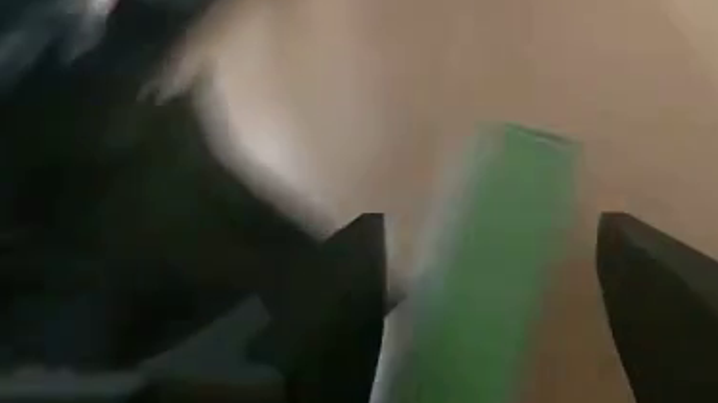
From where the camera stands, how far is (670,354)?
84 millimetres

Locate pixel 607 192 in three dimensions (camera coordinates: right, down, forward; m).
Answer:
(0.054, -0.002, 0.130)

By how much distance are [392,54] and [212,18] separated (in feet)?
0.505

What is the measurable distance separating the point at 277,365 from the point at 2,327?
86 millimetres

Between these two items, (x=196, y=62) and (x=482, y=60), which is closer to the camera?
(x=482, y=60)

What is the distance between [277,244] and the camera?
0.149 meters

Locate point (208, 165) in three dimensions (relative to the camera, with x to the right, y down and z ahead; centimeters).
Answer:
(-3.4, -0.8, 14.8)

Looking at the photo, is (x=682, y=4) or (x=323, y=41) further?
(x=323, y=41)

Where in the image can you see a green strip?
(482, 277)

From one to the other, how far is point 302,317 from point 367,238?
0.080ft

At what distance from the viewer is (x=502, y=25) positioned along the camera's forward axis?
0.544ft

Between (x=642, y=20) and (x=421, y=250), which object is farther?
(x=421, y=250)

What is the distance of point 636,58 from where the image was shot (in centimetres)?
13.2

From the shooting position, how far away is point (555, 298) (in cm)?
13.3

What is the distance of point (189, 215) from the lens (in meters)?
0.140

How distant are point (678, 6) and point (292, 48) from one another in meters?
0.157

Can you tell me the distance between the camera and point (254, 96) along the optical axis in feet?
0.858

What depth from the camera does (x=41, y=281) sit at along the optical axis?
0.128 m
